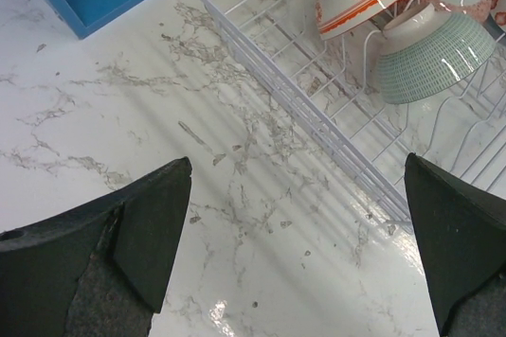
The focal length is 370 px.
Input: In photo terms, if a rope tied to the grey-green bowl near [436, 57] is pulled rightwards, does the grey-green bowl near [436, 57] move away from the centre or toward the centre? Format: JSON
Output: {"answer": "away from the centre"}
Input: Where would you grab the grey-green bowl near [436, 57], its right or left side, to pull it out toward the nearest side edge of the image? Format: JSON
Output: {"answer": "right"}
